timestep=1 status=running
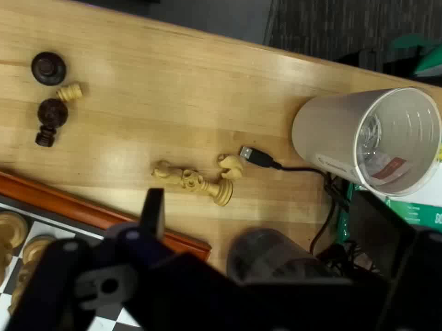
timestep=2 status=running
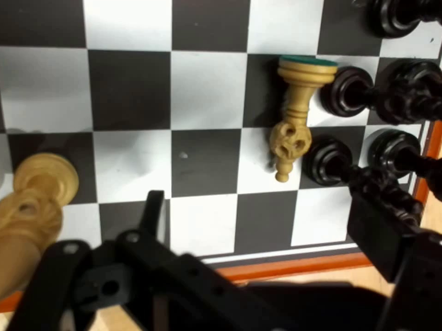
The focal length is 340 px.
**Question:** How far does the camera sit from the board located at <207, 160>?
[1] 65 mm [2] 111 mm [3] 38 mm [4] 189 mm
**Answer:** 4

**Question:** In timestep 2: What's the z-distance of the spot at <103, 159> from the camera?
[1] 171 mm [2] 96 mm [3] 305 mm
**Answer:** 1

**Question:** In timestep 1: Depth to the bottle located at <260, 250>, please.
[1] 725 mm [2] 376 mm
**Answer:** 2

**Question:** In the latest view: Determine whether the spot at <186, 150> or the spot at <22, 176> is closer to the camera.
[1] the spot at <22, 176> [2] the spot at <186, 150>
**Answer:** 1

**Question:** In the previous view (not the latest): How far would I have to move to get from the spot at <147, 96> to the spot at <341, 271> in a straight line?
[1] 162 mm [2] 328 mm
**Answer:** 2

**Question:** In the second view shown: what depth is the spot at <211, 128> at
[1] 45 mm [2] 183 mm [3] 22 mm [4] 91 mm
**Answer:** 2

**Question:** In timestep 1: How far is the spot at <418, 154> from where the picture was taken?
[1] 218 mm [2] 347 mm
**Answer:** 2

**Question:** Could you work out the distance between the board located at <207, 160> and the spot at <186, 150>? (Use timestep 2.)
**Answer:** 14 mm.

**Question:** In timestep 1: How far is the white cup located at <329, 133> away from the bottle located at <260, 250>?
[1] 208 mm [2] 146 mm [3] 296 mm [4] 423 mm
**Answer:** 2

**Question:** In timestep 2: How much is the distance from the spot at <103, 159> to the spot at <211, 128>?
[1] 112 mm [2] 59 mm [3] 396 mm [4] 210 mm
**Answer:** 2

